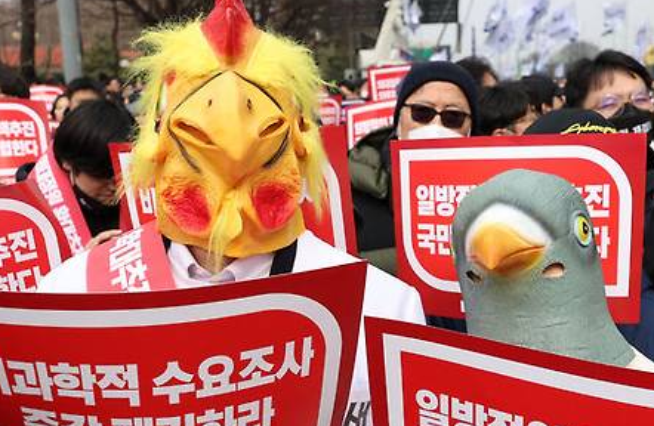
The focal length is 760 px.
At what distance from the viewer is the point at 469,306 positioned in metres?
1.46

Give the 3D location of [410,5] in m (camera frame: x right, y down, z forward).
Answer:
(3.00, -7.40, 27.36)

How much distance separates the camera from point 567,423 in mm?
1080

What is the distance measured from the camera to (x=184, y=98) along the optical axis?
152 centimetres

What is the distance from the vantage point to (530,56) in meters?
27.1

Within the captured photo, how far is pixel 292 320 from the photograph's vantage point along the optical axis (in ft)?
3.92

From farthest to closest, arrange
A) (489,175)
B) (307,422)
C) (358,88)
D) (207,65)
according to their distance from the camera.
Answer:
(358,88)
(489,175)
(207,65)
(307,422)

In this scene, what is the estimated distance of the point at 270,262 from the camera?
157 centimetres

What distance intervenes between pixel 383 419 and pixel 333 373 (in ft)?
0.38

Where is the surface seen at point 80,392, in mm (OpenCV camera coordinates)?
(-379, 277, 1183)

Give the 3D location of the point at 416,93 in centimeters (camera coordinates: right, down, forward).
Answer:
(38, -50, 320)

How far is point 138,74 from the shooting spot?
6.04ft

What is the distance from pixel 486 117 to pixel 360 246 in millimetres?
1766

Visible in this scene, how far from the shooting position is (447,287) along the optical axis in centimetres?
215

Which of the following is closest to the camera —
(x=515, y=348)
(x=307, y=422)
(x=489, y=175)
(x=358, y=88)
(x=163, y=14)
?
(x=515, y=348)

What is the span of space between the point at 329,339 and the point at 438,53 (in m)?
19.9

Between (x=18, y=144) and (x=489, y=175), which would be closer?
(x=489, y=175)

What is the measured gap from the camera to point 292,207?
1540mm

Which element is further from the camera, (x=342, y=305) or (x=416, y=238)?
(x=416, y=238)

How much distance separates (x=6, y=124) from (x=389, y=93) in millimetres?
3967

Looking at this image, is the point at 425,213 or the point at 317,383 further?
the point at 425,213

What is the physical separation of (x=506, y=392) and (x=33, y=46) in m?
26.5

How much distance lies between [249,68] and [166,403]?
701 mm
